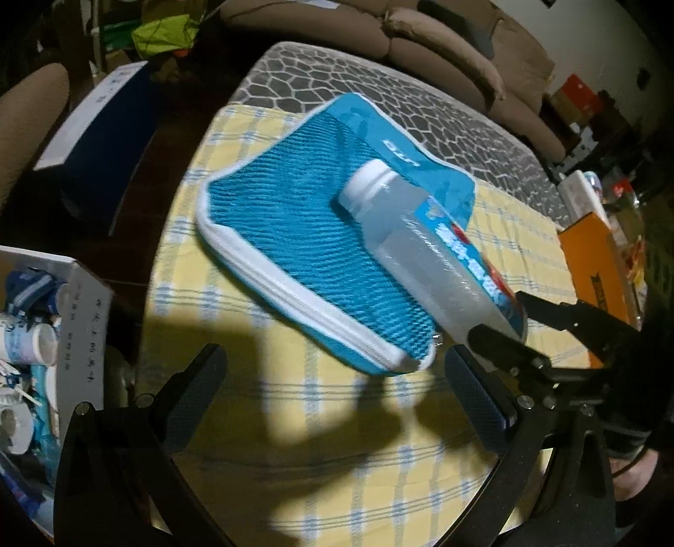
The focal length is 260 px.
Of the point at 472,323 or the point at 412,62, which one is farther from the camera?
the point at 412,62

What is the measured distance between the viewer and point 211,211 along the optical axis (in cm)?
12.2

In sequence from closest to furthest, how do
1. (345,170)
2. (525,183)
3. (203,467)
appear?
(203,467) < (345,170) < (525,183)

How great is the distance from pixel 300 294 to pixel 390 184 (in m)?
0.08

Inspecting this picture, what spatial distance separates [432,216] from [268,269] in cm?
9.6

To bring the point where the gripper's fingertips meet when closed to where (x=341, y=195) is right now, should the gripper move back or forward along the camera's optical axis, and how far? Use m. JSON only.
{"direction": "forward", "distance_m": 0.025}

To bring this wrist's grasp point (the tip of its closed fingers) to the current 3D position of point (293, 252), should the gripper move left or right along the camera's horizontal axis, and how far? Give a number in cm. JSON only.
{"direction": "left", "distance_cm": 2.2}

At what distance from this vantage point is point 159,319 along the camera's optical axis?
11.6cm

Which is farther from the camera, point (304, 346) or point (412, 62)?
point (412, 62)

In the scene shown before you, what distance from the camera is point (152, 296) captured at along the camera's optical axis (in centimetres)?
11.9

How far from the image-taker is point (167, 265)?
0.423 feet

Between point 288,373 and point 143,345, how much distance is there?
0.08 meters

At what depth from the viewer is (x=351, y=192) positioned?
15.0cm

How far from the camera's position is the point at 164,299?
0.398 ft

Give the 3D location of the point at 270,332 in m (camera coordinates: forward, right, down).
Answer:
(0.137, -0.035, 0.034)

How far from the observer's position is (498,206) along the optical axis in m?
0.28

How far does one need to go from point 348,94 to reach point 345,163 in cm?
10.1

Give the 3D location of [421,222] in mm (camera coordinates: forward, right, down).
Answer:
(137, 47, -27)

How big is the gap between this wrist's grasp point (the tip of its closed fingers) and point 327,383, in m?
0.03

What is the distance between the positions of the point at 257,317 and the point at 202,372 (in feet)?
0.19

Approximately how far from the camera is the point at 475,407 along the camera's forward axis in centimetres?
7.4

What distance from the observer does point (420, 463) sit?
0.426 ft

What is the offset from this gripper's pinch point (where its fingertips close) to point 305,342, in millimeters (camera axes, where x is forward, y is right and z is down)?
(12, -17, 5)

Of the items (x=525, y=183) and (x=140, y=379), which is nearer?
(x=140, y=379)

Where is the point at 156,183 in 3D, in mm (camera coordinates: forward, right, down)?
(553, -482, -237)

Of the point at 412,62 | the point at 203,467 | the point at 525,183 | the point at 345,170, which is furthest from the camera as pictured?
the point at 412,62

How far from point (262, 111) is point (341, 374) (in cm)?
23.1
